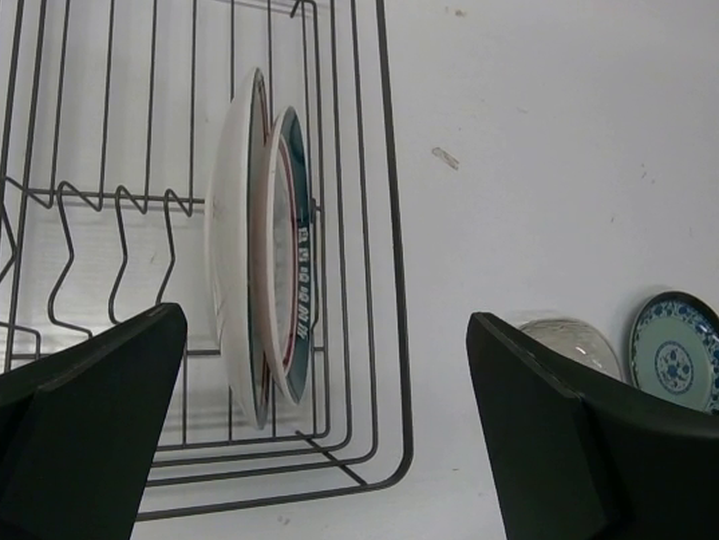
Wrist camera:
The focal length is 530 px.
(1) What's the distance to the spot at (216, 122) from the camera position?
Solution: About 0.417 metres.
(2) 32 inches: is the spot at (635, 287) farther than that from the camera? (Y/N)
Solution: N
